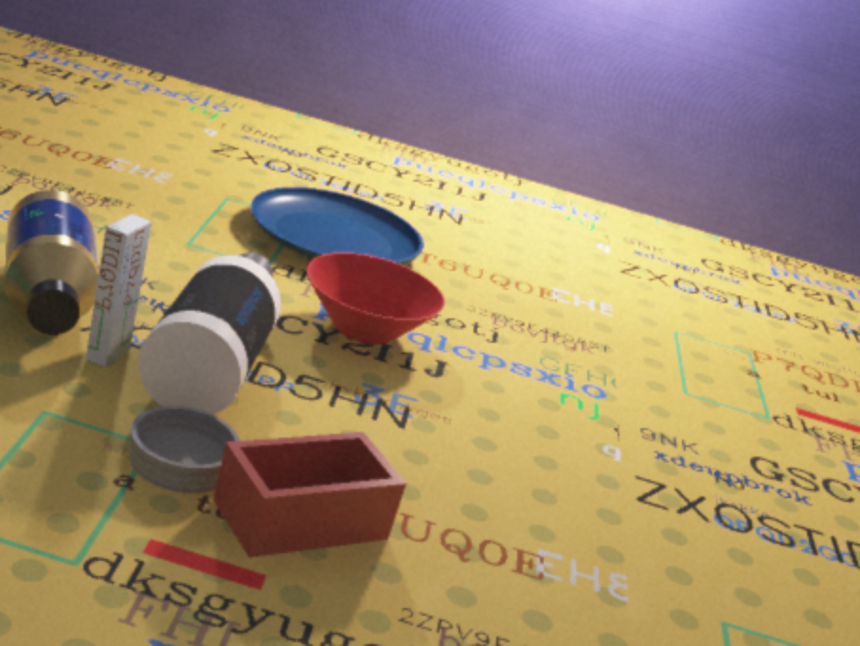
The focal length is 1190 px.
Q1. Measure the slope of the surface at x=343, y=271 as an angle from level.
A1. 53 degrees.

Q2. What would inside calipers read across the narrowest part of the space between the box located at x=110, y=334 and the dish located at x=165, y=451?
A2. 6.9 centimeters.

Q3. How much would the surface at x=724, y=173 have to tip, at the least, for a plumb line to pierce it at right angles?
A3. 90 degrees.

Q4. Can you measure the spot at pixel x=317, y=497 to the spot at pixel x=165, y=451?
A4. 10.0 centimeters.

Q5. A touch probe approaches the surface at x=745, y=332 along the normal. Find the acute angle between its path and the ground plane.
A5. 90 degrees.

